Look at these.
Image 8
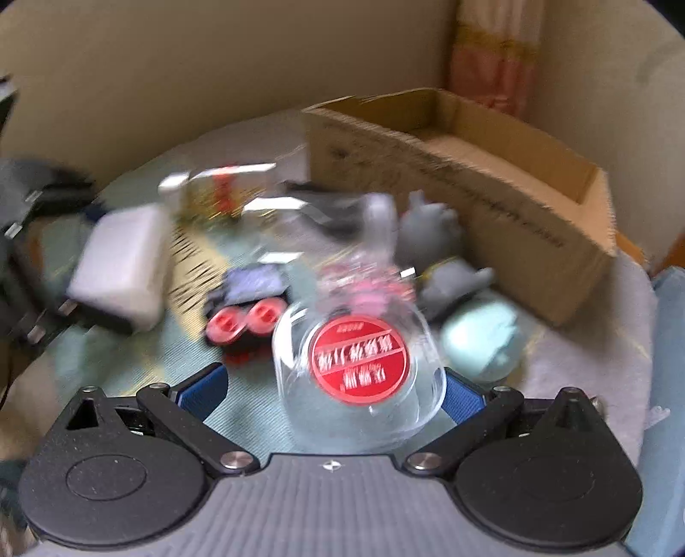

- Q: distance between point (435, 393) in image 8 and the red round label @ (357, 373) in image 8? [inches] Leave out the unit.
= 1.2
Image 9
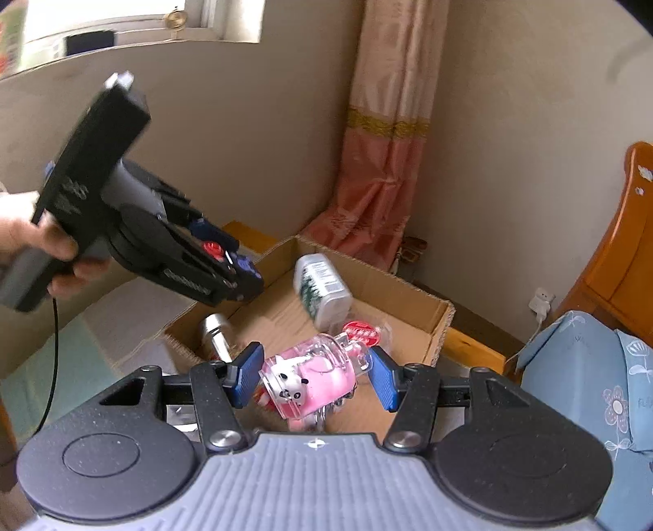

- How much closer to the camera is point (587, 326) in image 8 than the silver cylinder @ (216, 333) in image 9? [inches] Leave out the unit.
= 4.5
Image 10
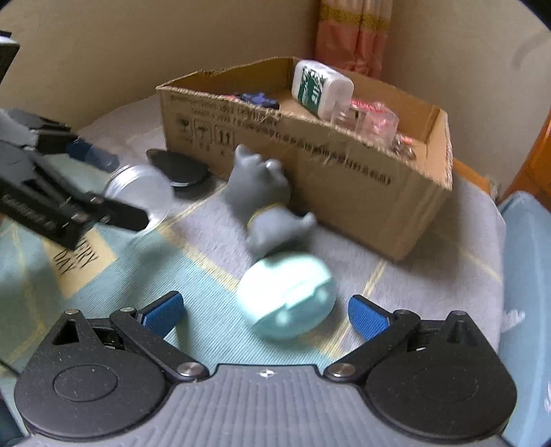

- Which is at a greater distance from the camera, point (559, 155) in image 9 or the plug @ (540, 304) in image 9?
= plug @ (540, 304) in image 9
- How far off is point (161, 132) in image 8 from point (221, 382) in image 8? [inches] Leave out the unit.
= 16.4
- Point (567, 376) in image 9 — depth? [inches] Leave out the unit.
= 22.0
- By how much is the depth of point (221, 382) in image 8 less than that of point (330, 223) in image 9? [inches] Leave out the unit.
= 31.8
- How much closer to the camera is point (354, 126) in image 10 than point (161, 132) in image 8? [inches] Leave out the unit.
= 5.2
